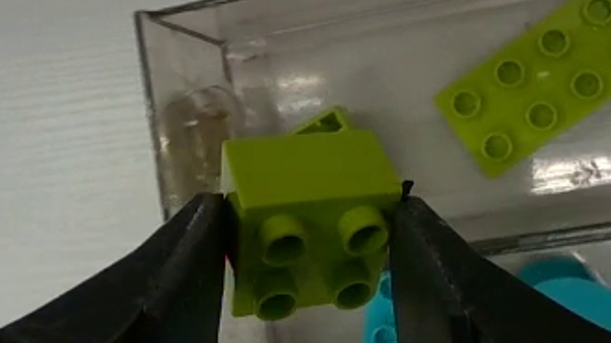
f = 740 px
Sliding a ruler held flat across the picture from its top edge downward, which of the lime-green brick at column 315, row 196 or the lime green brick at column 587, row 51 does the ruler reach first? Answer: the lime green brick
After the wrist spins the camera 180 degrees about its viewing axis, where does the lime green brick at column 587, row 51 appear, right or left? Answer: left
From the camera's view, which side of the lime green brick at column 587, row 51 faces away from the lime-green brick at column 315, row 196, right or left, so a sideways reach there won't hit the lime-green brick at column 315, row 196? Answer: right
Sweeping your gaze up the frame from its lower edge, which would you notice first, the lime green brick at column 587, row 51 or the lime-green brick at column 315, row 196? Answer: the lime-green brick
